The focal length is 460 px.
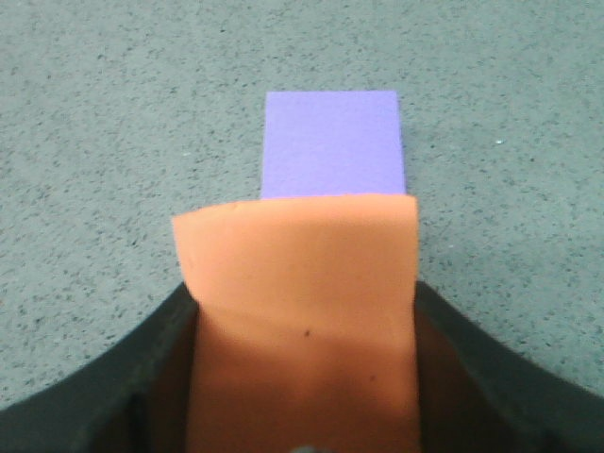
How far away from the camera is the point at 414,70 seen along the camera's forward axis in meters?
0.294

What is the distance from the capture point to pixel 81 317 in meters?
0.234

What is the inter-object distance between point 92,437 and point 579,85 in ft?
1.037

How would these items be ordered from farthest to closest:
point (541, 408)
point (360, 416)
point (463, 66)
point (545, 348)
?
point (463, 66) → point (545, 348) → point (360, 416) → point (541, 408)

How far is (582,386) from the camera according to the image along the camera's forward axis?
0.698 feet

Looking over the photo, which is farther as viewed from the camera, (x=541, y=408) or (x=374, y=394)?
(x=374, y=394)

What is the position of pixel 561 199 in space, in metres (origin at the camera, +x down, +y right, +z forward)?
(-0.003, 0.140, 0.253)

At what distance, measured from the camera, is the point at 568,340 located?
0.726ft

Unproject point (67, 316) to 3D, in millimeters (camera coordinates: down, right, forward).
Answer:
(56, -118, 234)

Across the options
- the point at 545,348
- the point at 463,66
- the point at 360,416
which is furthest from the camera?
the point at 463,66

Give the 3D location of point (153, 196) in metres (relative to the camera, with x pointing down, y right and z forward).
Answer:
(-0.005, -0.084, 0.262)

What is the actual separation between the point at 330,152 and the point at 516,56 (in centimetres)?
17.3

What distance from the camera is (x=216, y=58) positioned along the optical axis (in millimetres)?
304

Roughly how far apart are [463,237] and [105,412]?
21.2 cm

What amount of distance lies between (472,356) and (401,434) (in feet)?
0.103

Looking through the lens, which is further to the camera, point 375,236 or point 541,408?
point 375,236

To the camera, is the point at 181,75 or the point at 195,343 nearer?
the point at 195,343

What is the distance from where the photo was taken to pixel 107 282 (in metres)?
0.241

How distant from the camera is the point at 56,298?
9.37 inches

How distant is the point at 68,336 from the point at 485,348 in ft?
0.693

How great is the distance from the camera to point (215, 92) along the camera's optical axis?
0.958 ft

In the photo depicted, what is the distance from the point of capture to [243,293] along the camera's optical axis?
105 millimetres
